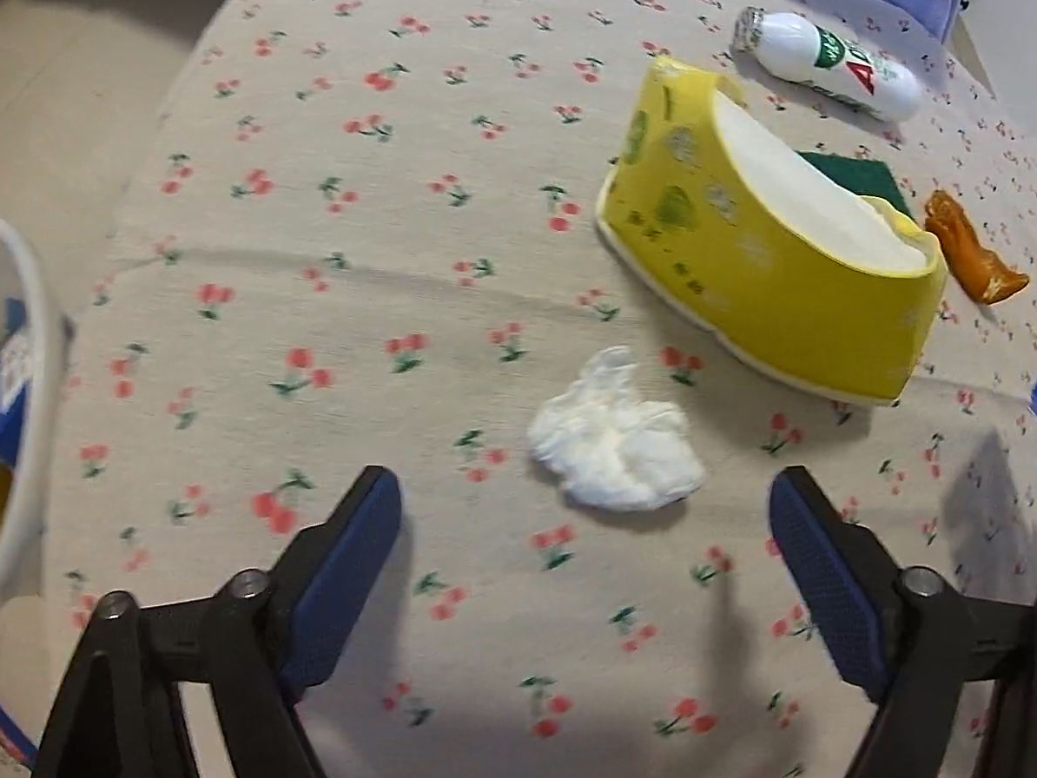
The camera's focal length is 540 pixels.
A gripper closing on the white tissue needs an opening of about 4 centimetres.
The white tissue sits 14 centimetres from the camera.
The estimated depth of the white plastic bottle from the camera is 24 centimetres.
